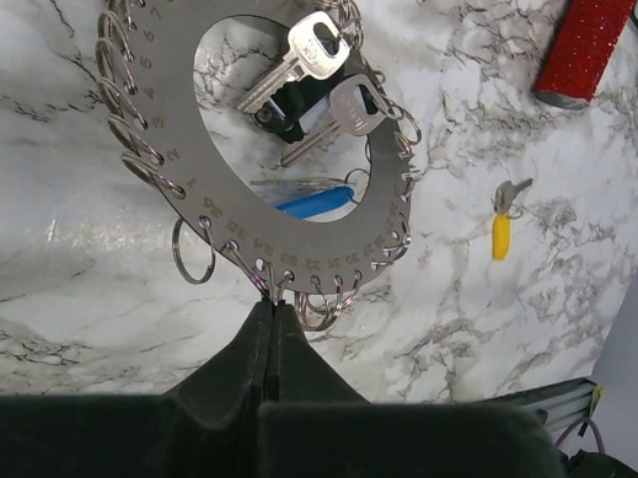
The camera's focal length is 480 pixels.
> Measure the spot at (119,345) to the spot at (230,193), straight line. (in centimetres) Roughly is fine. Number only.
11
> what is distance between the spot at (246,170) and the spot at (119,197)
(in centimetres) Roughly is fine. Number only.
6
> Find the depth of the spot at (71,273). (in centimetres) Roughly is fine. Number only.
19
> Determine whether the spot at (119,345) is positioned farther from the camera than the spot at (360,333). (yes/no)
no
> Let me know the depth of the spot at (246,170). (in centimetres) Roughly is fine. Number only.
23
